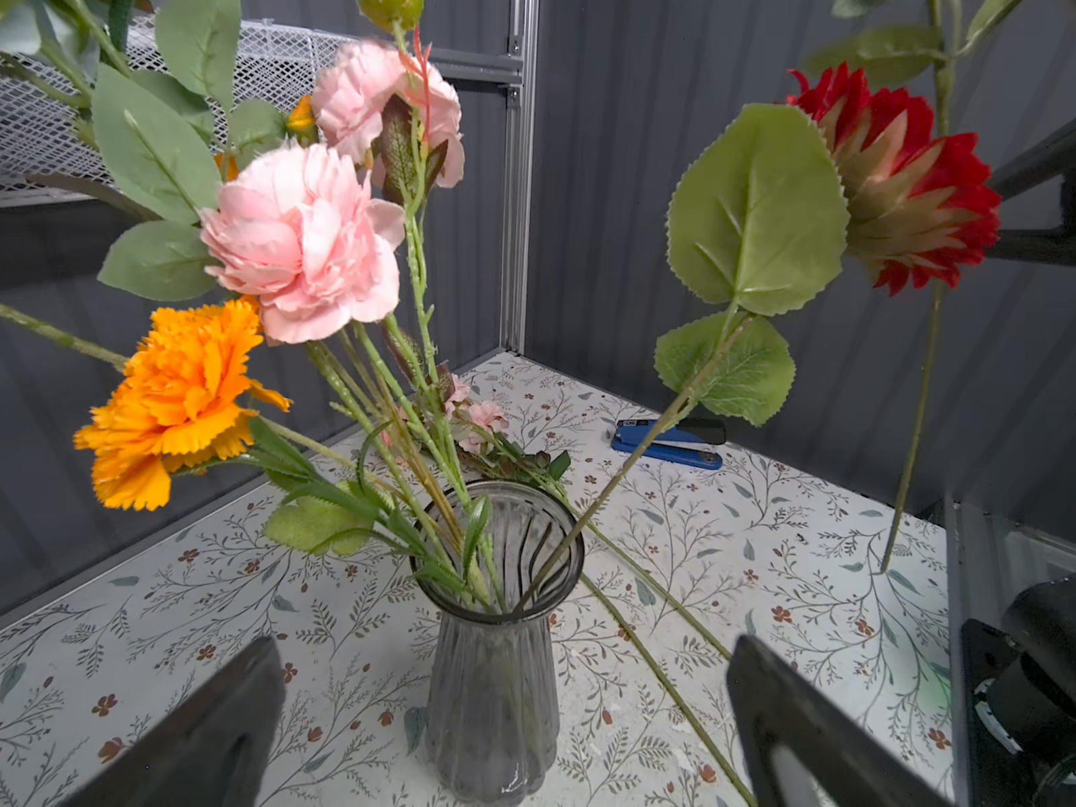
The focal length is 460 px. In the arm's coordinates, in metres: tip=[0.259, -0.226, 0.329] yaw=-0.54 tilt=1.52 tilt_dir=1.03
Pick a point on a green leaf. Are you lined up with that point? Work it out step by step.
Green leaf: at (758, 205)
Spot straight below the gripper: below the picture
Error right in the picture ≈ 0.104 m
Error up in the picture ≈ 0.140 m
Picture right, in the arm's axes = (cos(yaw), sin(yaw)) = (cos(-0.54), sin(-0.54)) = (0.858, -0.514)
Picture up, in the arm's axes = (-sin(yaw), cos(yaw)) = (0.514, 0.858)
Move = error right * picture right + error up * picture up = 0.104 * (0.858, -0.514) + 0.140 * (0.514, 0.858) = (0.161, 0.067) m
Target = tip + move = (0.259, -0.226) + (0.161, 0.067) = (0.420, -0.159) m
Length of the move = sqrt(0.161^2 + 0.067^2) = 0.174 m
Lined up (within 0.02 m)? 0.174 >= 0.02, so no
